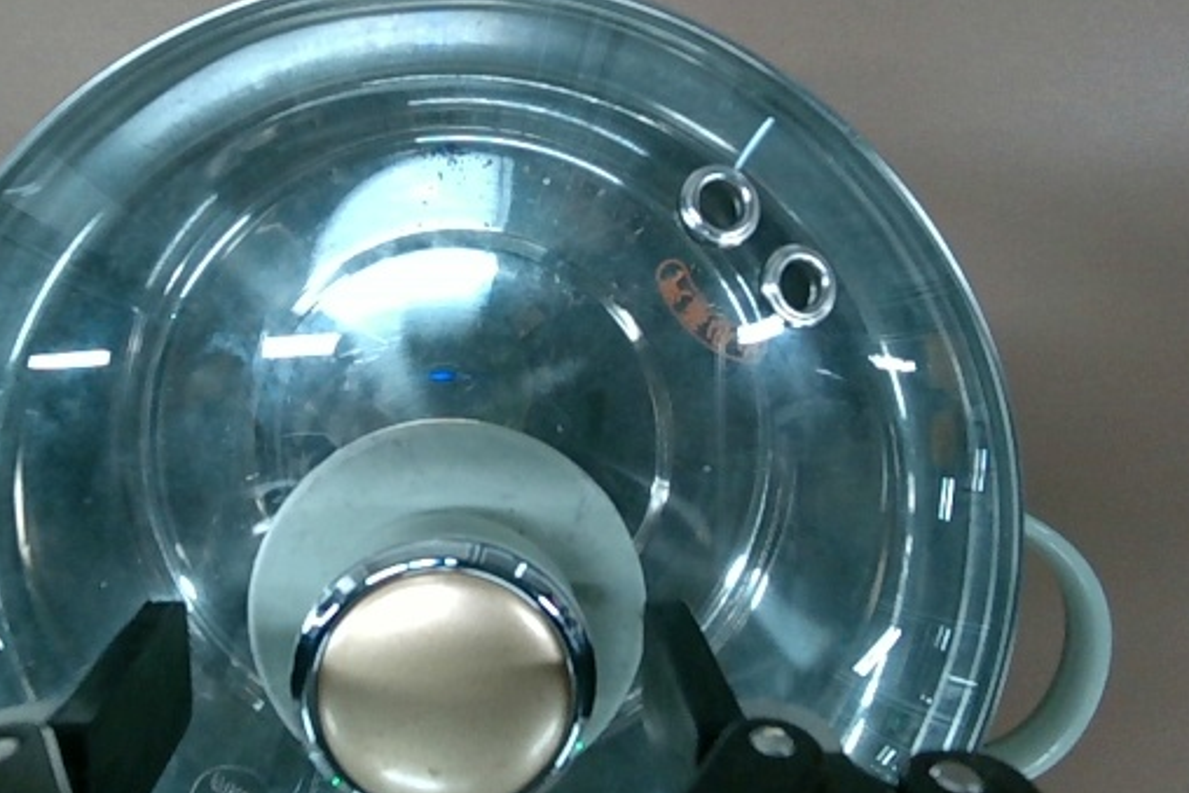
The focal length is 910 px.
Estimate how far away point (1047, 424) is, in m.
0.326
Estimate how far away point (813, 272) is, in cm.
19.6
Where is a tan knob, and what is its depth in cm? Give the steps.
Pixel: (436, 691)
Opposite edges: (345, 777), (537, 606)
Size in pixels = √((537 − 345)² + (777 − 606)²) = 257 px
Physical size ≈ 3.8 cm
Distance = focal length × physical size ÷ size in pixels = 910 × 3.8 ÷ 257 = 13.5 cm
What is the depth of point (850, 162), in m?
0.185
